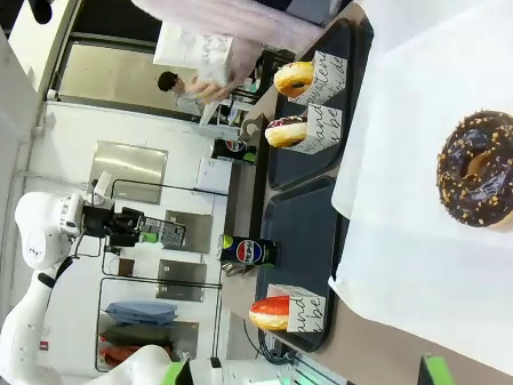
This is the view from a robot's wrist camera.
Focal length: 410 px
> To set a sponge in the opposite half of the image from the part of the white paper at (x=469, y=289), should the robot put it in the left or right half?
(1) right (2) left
(2) left
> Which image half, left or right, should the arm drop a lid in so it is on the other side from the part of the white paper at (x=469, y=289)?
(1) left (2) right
(1) left
